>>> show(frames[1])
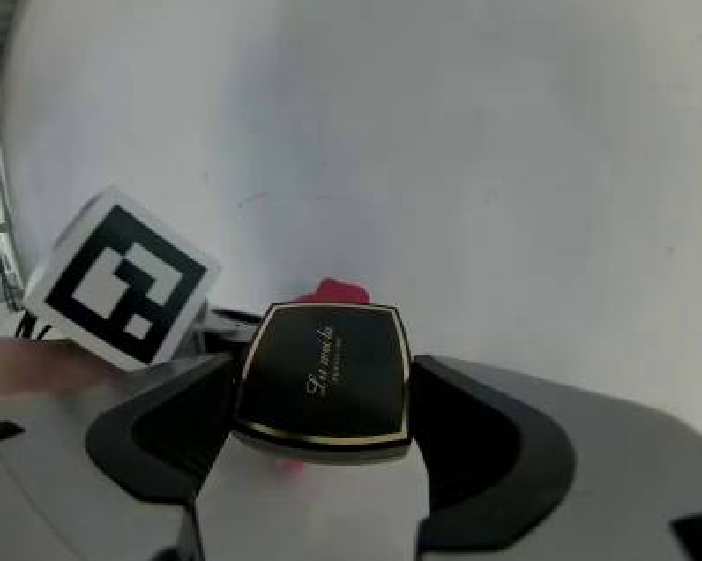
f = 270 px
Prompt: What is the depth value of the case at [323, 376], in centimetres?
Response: Maybe 10.6cm.

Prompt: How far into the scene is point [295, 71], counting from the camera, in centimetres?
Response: It's about 21.0cm away.

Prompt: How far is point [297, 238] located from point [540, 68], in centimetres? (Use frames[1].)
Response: It comes to 28.9cm.

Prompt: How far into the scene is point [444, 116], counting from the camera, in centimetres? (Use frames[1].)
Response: Maybe 19.4cm.

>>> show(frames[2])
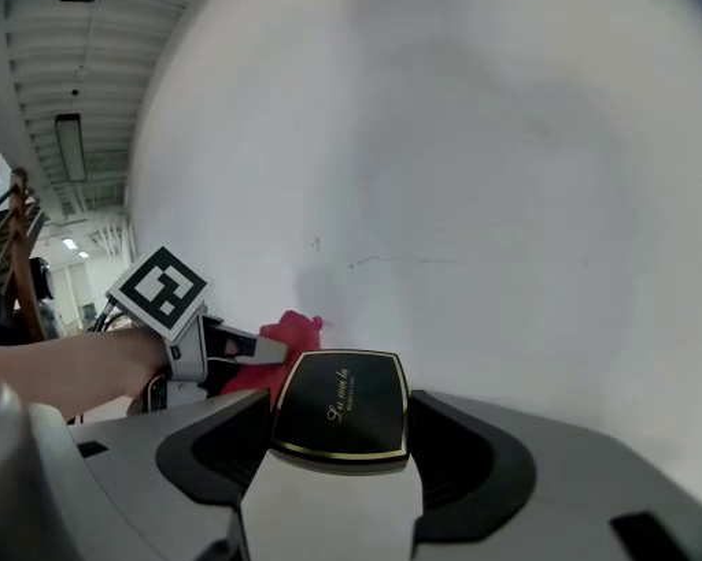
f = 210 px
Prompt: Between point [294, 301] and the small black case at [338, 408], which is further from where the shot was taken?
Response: Point [294, 301] sits farther back.

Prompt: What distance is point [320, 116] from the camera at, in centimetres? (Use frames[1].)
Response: 22.5cm from the camera.

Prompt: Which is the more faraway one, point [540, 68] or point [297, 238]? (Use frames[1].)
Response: Farther: point [297, 238]

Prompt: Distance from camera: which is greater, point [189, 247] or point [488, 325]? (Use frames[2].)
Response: That would be point [189, 247].

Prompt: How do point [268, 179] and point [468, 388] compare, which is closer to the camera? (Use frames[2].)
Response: Looks like point [468, 388].

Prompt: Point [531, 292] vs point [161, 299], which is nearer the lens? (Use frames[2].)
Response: Point [161, 299], it seems.

